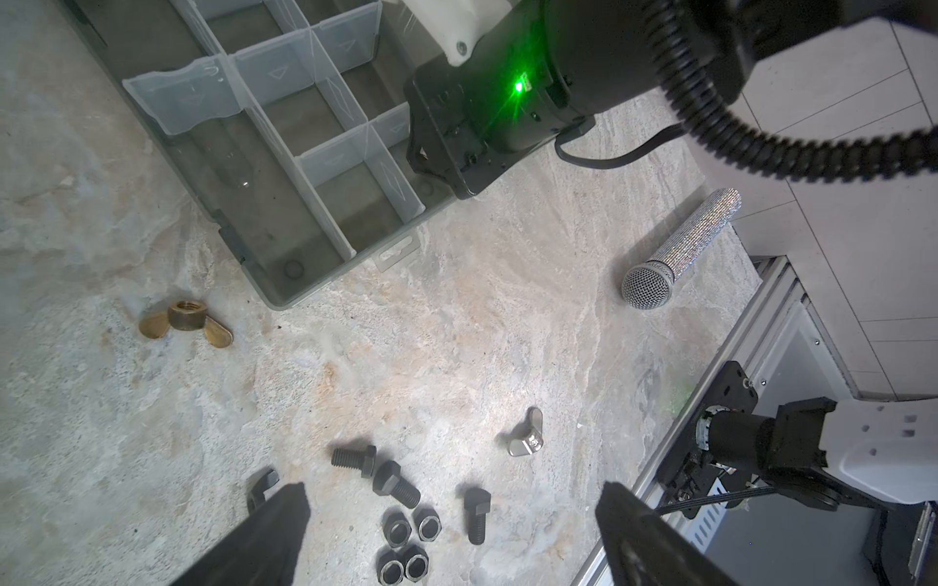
How far sideways must you move the gripper to be aligned with the brass wing nut at (x=184, y=316) in cm?
=> 18.4 left
Can you tell me the distance from the gripper's fingers to the glittery microphone at (x=650, y=287) in cm?
=> 36.4
gripper pushed 7.3 centimeters where it points... still short of the brass wing nut at (x=184, y=316)? Yes or no?
=> yes
